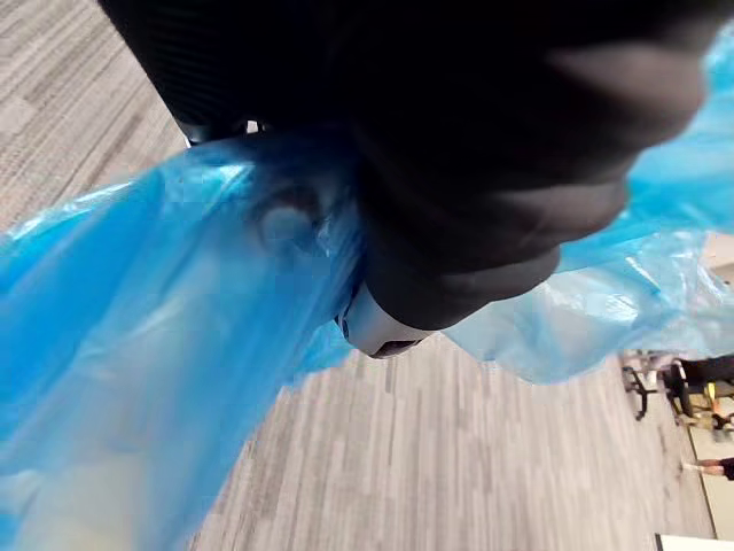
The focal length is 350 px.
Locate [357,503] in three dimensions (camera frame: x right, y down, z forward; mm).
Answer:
(-41, 464, 744)

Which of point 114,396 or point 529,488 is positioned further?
point 529,488

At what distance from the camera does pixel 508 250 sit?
67mm

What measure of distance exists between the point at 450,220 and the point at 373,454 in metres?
0.851

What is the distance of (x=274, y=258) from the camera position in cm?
8.6

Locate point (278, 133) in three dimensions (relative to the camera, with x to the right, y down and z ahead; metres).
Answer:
(-0.026, -0.040, 0.091)

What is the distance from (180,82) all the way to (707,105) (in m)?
0.129

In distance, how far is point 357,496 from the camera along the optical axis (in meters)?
0.749

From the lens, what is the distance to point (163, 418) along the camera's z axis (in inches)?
3.30

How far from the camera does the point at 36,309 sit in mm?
80

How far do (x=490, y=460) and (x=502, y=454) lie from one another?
0.338 ft

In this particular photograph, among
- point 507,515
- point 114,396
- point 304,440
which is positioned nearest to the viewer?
point 114,396

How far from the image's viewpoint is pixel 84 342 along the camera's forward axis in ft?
0.267

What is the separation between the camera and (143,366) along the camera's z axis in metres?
0.083

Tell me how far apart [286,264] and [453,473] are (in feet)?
3.601

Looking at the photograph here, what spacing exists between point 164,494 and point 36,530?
3.6cm

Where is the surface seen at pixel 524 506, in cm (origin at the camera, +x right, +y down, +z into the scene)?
(53.3, 79.1, 124.9)

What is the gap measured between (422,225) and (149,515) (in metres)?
0.098

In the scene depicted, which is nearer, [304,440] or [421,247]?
[421,247]

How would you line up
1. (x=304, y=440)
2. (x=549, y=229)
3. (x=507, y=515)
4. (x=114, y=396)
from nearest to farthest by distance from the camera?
(x=549, y=229)
(x=114, y=396)
(x=304, y=440)
(x=507, y=515)

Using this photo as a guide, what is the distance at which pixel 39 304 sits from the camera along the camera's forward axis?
3.12 inches

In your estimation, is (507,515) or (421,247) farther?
(507,515)

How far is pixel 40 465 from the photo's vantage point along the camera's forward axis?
0.084 metres
